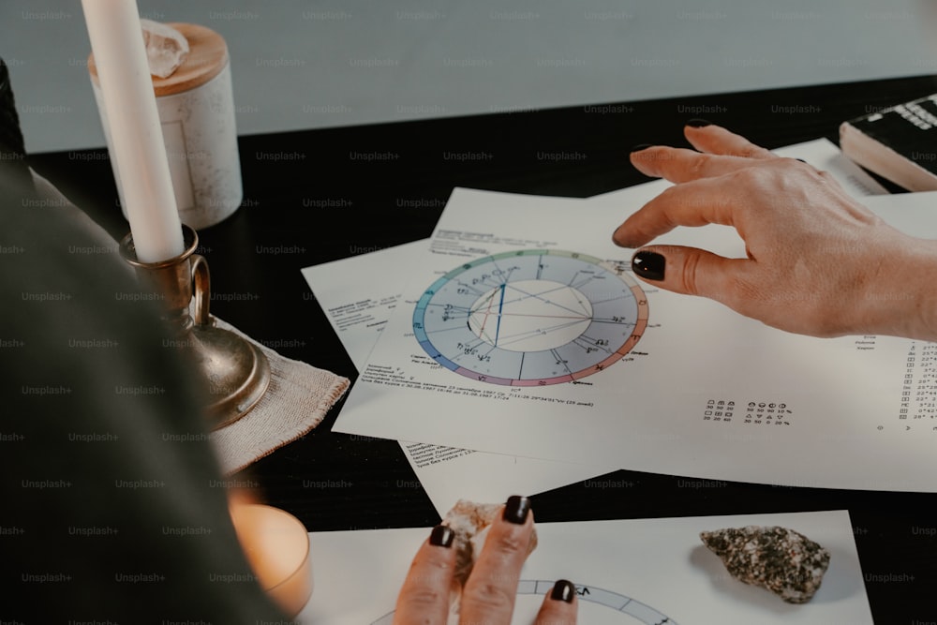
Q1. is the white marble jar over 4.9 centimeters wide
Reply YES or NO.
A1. YES.

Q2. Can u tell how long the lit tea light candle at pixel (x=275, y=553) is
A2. 5.7 centimeters.

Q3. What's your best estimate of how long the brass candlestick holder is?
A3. 11.5 centimeters.

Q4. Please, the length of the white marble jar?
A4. 12.5 centimeters.

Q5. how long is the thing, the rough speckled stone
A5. 6.2 centimeters.

